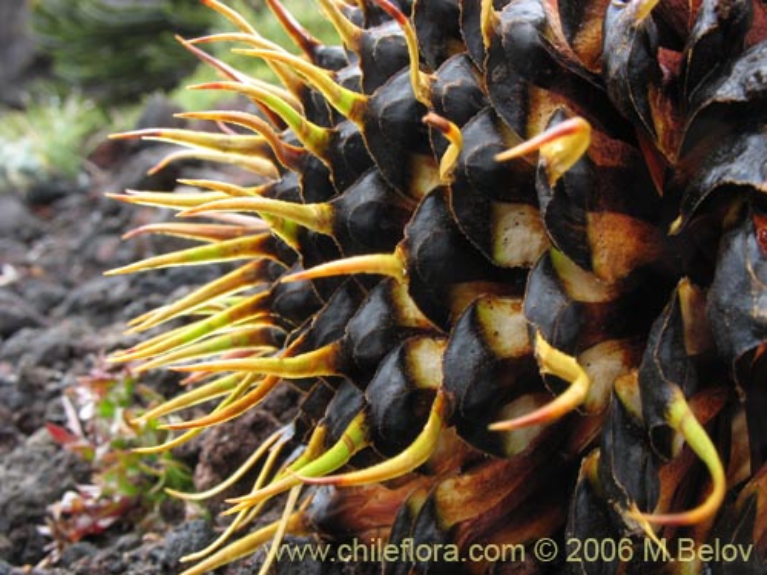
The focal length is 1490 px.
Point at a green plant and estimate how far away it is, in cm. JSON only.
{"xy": [112, 459], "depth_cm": 35.4}
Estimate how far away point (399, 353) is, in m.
0.248
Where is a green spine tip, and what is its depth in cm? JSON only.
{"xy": [273, 209], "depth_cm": 24.5}
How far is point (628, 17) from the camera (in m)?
0.229
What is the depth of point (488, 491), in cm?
25.1
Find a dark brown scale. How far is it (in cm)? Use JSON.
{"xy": [603, 210], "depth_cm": 23.1}
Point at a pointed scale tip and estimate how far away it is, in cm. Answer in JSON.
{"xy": [279, 364], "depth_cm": 24.4}
